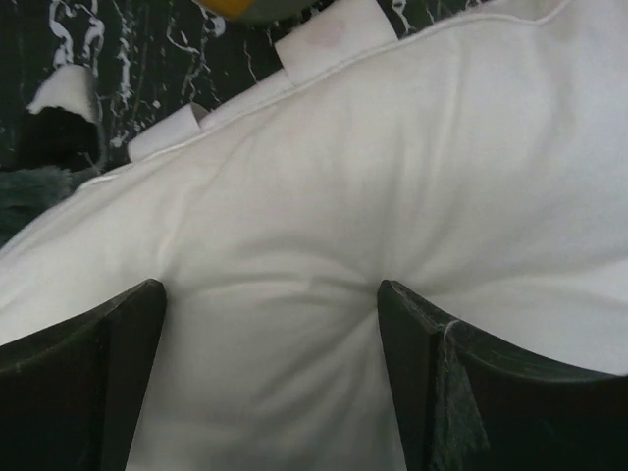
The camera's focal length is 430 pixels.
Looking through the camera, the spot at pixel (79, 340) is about 8.7 cm away.
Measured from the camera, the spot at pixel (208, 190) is 15.6 cm away.
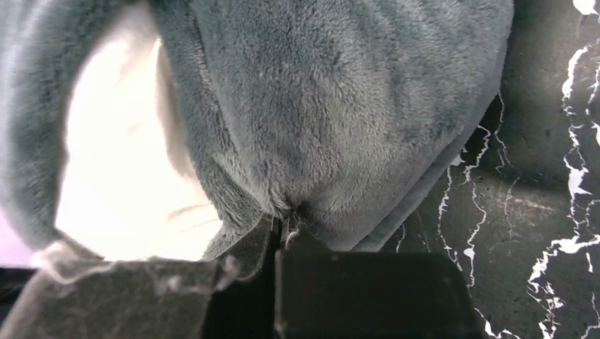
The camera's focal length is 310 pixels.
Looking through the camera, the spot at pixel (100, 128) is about 14.6 cm away.
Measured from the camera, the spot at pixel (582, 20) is 15.9 cm away.
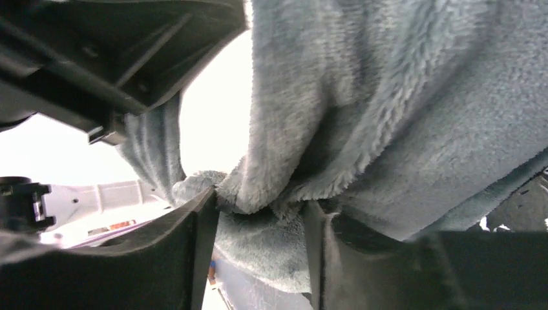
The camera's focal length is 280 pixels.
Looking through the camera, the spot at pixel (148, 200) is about 51.1 cm away.
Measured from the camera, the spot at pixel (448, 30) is 9.2 cm away.
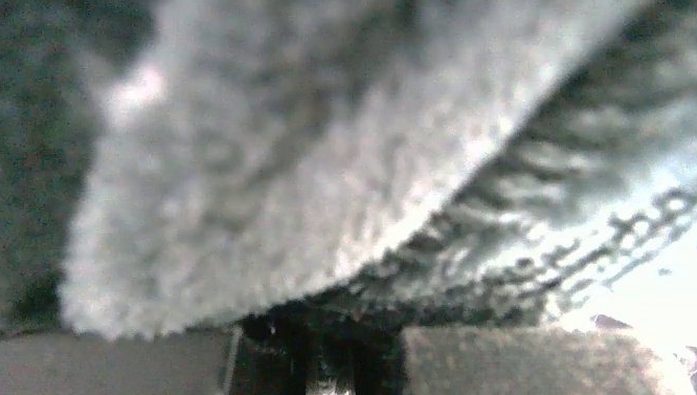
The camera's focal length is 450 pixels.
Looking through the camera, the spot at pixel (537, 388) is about 3.2 cm away.
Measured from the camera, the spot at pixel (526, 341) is 3.4 cm away.
